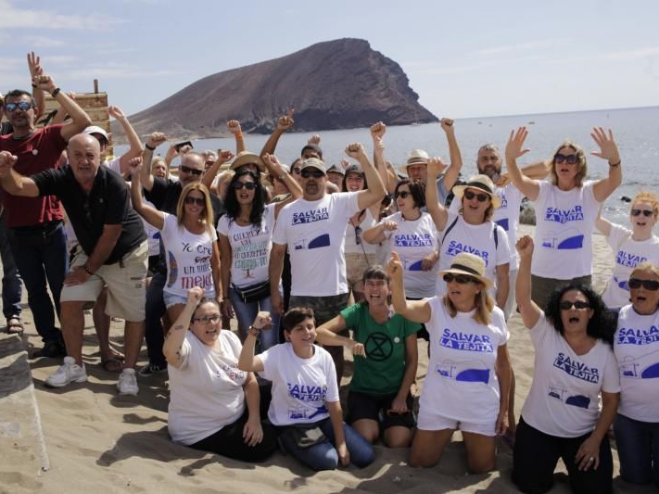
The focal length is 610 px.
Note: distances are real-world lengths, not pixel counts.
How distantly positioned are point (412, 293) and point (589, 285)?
5.30 feet

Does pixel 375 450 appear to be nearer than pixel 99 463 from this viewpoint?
No

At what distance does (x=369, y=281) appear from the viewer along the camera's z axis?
5.13 meters

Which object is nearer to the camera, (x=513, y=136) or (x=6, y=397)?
(x=6, y=397)

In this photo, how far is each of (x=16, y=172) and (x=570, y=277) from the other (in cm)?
494

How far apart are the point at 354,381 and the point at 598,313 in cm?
210

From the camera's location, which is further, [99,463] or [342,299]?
[342,299]

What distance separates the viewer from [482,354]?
4.62m

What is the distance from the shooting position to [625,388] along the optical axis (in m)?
4.51

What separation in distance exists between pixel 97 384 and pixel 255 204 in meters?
2.18

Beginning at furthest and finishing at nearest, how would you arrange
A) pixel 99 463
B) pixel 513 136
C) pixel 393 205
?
pixel 393 205
pixel 513 136
pixel 99 463

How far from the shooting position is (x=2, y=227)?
21.1 feet

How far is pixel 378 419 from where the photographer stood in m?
5.21

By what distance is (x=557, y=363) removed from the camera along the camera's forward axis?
14.9 ft

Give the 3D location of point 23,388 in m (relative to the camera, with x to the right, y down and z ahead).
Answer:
(-2.31, 1.07, 4.61)

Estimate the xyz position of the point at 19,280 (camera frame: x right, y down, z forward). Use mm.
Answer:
(-3222, 346, 6336)

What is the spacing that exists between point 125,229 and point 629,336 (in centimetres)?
422

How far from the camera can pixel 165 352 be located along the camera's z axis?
4.50 meters

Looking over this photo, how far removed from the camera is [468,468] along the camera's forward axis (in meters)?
4.73

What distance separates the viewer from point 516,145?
232 inches

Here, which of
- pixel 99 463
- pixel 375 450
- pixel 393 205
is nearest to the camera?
pixel 99 463

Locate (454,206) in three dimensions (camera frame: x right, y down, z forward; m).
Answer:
(1.24, -0.40, 6.02)

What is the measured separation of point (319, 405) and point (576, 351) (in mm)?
2003
